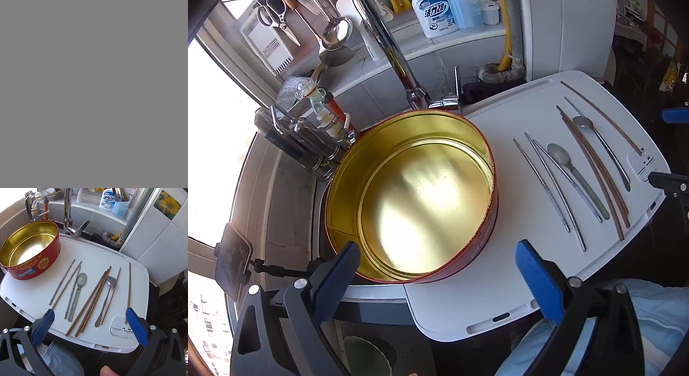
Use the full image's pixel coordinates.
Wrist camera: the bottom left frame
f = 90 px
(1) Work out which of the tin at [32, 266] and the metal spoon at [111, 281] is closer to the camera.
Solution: the tin
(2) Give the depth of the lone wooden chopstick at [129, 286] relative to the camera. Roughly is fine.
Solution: 0.31 m
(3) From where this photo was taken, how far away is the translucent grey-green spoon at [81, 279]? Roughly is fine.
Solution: 0.29 m
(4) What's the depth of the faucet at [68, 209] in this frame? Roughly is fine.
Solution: 0.27 m
